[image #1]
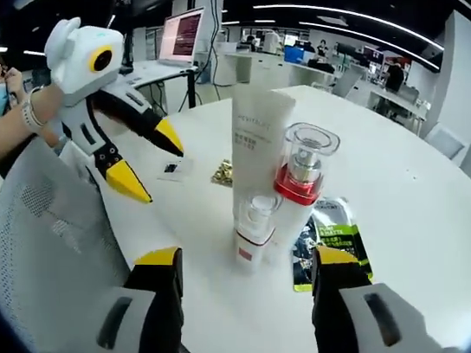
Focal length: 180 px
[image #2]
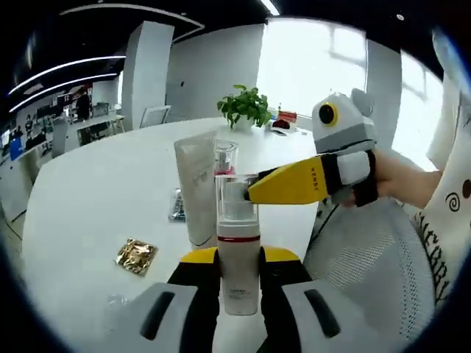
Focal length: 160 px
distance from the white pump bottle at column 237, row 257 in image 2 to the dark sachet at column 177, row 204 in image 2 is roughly 26.8 cm
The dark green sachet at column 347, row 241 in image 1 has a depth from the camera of 22.1 cm.
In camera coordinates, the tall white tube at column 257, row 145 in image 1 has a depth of 14.8 cm.
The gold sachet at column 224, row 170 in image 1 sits 34.4 cm from the camera.
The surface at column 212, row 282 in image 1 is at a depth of 19.1 cm.
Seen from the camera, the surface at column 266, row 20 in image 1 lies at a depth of 370.2 cm.
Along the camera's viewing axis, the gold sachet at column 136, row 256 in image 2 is 19.0 cm out.
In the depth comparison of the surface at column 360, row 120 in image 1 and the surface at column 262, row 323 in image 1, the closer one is the surface at column 262, row 323 in image 1.
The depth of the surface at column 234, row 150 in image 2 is 20.1 cm.
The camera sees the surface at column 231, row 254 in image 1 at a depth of 22.1 cm.
